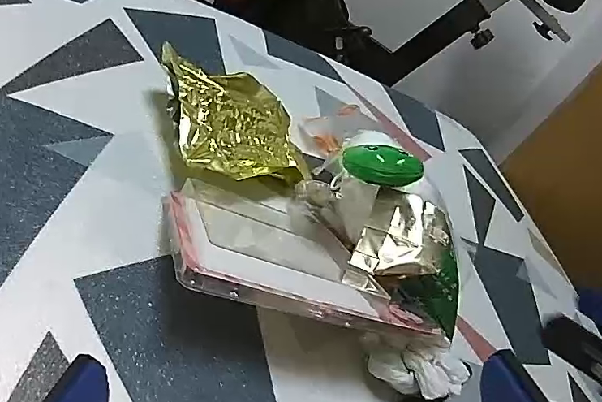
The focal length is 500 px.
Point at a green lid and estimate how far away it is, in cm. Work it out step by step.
Pixel: (380, 161)
Edge pixels: (340, 160), (423, 171)
Size in the image = √((423 - 340)² + (171 - 160)²) = 84 px
Physical size ≈ 5.0 cm
Depth = focal length × physical size / size in the image = 500 × 5.0 / 84 = 29.8 cm
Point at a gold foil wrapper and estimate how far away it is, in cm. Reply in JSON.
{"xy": [234, 124], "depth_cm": 33.2}
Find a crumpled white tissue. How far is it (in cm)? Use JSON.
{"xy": [412, 368], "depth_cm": 27.0}
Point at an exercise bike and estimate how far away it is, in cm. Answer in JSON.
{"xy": [438, 37], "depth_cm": 100.1}
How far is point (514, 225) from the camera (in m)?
0.58
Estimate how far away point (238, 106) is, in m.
0.34
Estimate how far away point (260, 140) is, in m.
0.34
